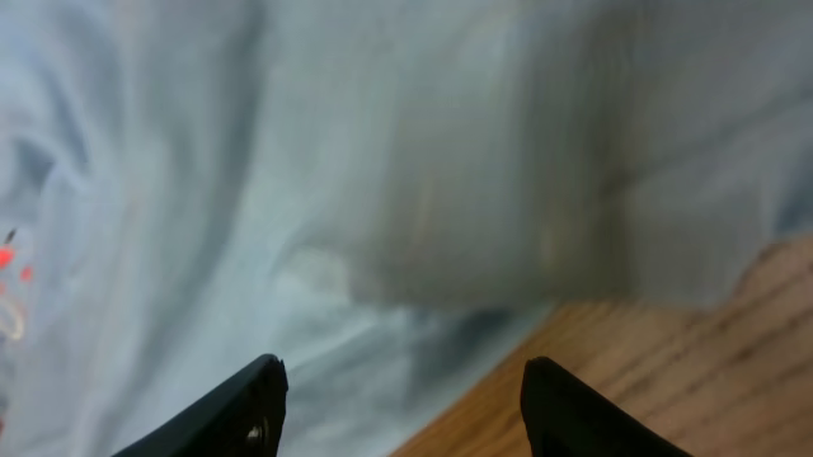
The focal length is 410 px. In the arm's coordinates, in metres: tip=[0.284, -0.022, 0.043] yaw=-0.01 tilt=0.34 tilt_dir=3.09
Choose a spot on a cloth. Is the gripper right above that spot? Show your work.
Cloth: pixel (314, 177)
Spot straight below the gripper: (456, 268)
Offset right in the image ≈ -0.054 m
Offset up in the image ≈ 0.026 m
Image right, in the arm's axes = (cos(yaw), sin(yaw)) = (cos(-0.01), sin(-0.01)) = (1.000, -0.010)
Image up, in the arm's axes = (-sin(yaw), cos(yaw)) = (0.010, 1.000)
Move = offset right × image right + offset up × image up = -0.054 × (1.000, -0.010) + 0.026 × (0.010, 1.000) = (-0.054, 0.027) m
Target = tip + move = (0.284, -0.022) + (-0.054, 0.027) = (0.230, 0.005) m
Length of the move = √((-0.054)² + 0.027²) = 0.060 m
Lined up (within 0.02 m)? 0.060 ≥ 0.02, so no
